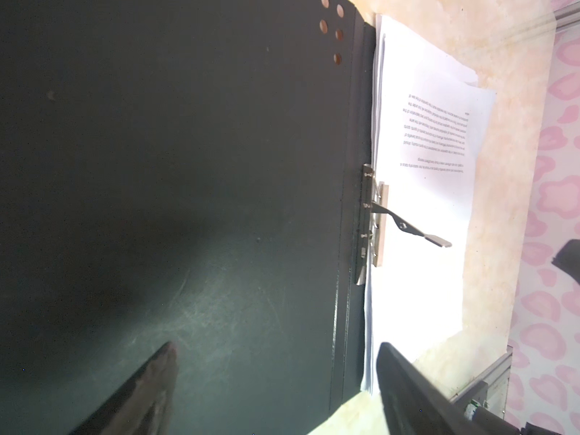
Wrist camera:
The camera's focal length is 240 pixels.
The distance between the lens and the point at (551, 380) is 0.582 m.
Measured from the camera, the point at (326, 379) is 0.203 m away.
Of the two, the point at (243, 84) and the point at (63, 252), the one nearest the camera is the point at (63, 252).
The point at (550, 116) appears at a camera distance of 0.609 m.
